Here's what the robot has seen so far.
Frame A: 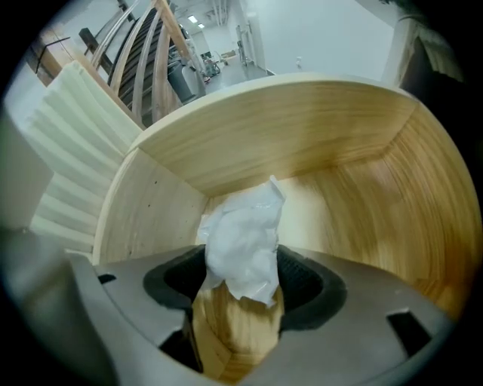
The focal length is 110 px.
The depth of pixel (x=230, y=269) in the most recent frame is 7.8 cm.
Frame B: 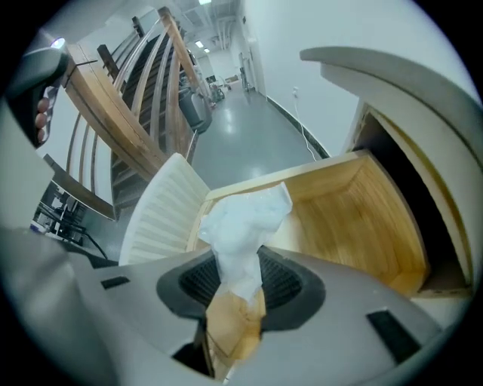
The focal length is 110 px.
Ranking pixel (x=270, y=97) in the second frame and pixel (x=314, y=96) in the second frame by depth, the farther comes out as pixel (x=270, y=97) in the second frame.
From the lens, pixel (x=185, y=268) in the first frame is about 5.9 cm away.
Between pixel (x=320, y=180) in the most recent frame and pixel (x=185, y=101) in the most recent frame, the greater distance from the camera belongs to pixel (x=185, y=101) in the most recent frame.
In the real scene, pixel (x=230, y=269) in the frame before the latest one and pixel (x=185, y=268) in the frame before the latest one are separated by 3.5 cm, point to point.
